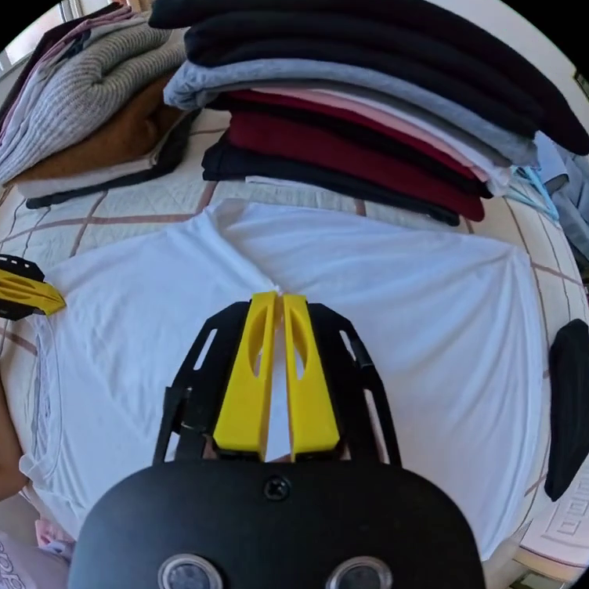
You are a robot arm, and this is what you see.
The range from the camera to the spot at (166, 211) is 272 mm.
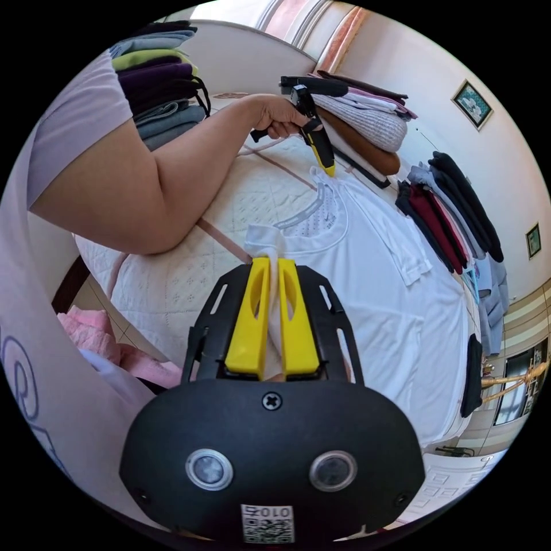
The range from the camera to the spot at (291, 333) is 73 mm.
